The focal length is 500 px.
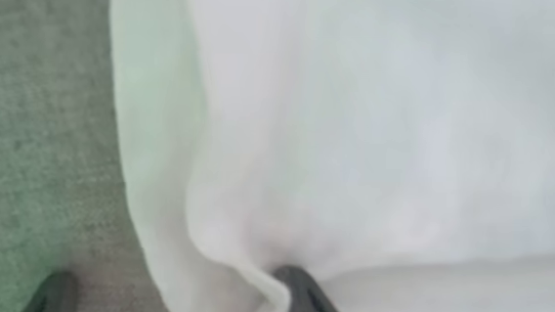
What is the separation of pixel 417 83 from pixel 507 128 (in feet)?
0.074

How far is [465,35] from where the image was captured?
100mm

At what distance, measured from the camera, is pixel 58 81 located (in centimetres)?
8.8

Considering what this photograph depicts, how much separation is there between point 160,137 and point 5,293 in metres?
0.048

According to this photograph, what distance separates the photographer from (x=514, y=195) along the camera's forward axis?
0.113 meters

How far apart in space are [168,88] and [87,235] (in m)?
0.036

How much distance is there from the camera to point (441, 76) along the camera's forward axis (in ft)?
0.328

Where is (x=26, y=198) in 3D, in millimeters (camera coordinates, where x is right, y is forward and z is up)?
(-49, 92, -8)

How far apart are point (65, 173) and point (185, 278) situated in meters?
0.031

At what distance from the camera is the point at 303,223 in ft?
0.328

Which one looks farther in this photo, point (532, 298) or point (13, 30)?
point (532, 298)

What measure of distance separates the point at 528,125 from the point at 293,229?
5.0 centimetres

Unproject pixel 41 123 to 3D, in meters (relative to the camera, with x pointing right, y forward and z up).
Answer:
(-0.044, 0.089, 0.006)

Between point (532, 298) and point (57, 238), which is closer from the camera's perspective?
point (57, 238)

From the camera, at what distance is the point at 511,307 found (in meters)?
0.124

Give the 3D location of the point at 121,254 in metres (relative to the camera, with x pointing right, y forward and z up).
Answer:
(-0.032, 0.101, -0.020)

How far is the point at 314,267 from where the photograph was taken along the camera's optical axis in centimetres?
10.6

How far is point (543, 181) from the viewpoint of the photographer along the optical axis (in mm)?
115

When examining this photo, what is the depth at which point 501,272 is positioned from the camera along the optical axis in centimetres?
12.4

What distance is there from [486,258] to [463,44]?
0.050 m
